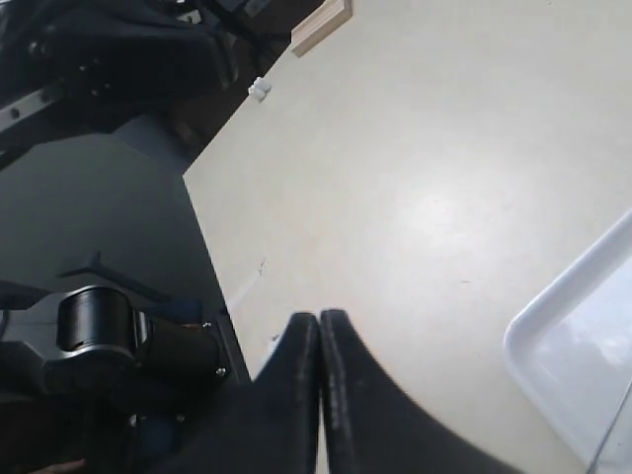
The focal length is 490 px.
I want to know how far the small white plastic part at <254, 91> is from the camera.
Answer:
32.8in or so.
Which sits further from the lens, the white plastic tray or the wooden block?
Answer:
The wooden block, by depth.
